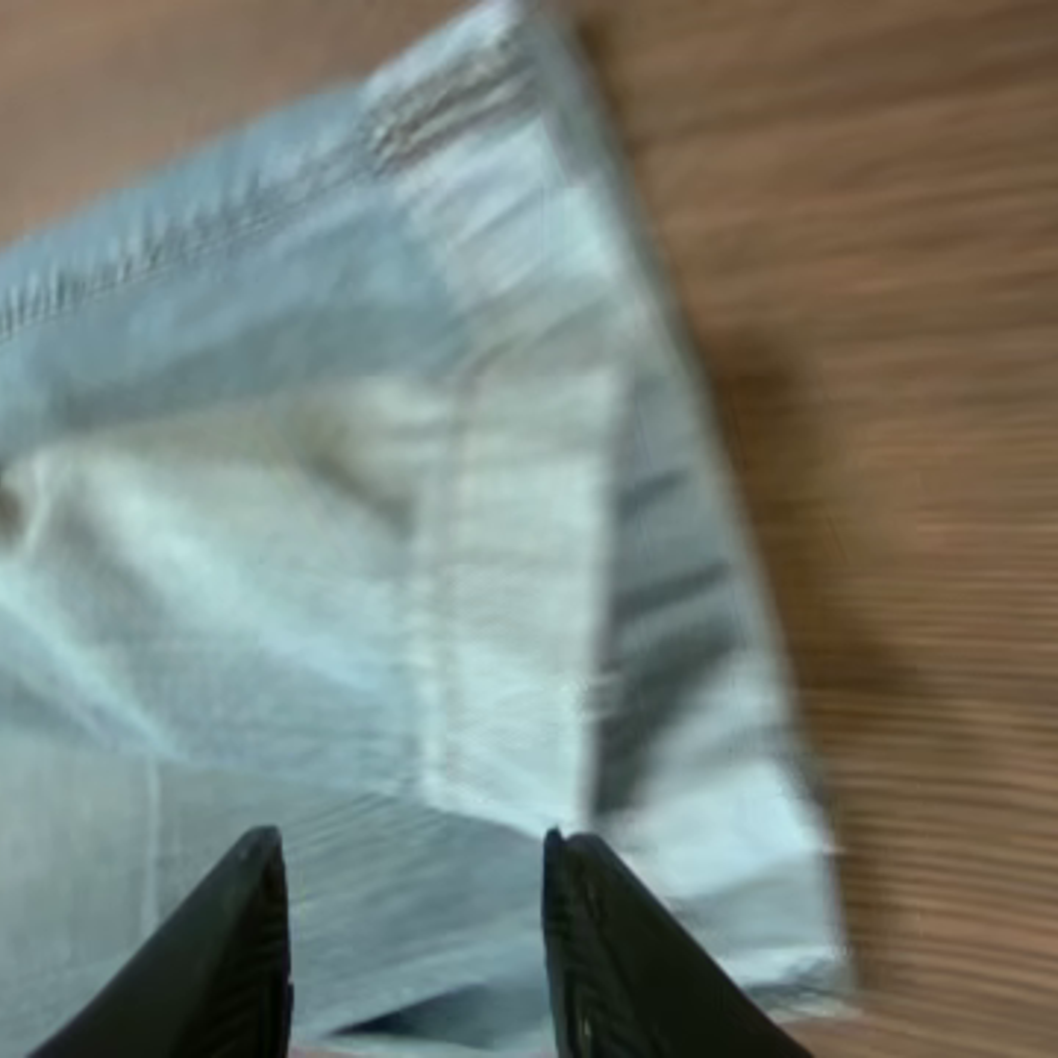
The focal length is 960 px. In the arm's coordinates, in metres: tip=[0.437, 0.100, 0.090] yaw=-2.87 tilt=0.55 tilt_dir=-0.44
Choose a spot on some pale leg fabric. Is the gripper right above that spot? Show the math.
Pale leg fabric: at (183, 589)
Where the gripper would land: (649, 679)
Gap right in the image ≈ -0.105 m
Gap up in the image ≈ 0.012 m
Image right, in the arm's axes = (cos(yaw), sin(yaw)) = (cos(-2.87), sin(-2.87)) = (-0.963, -0.268)
Image up, in the arm's axes = (-sin(yaw), cos(yaw)) = (0.268, -0.963)
Move = gap right × image right + gap up × image up = -0.105 × (-0.963, -0.268) + 0.012 × (0.268, -0.963) = (0.104, 0.017) m
New position = tip + move = (0.437, 0.100) + (0.104, 0.017) = (0.541, 0.117) m
Distance to move = √(0.104² + 0.017²) = 0.105 m
Lined up (within 0.02 m)? 0.105 ≥ 0.02, so no
